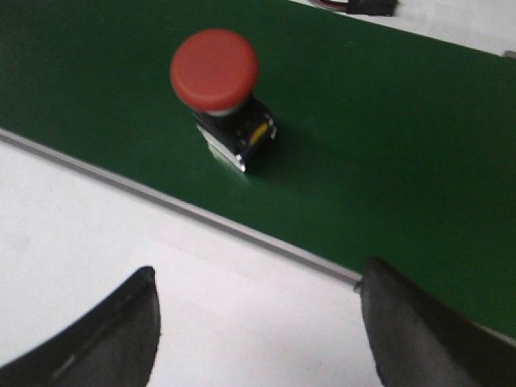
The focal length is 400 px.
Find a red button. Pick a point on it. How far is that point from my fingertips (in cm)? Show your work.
Where the fingertips would meet: pixel (265, 293), depth ~ 11.7 cm
Red button: pixel (214, 68), depth ~ 16.0 cm
Forward = object depth - fingertip depth = 16.0 - 11.7 = 4.3 cm
Right of the fingertips ~ -2.0 cm
Down from the fingertips ~ -7.9 cm
Total distance = sqrt(forward**2 + right**2 + down**2) = sqrt(4.3**2 + (-2.0)**2 + (-7.9)**2) = 9.2 cm
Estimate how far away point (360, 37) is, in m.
0.252
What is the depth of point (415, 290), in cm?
9.2
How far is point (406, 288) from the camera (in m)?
0.092
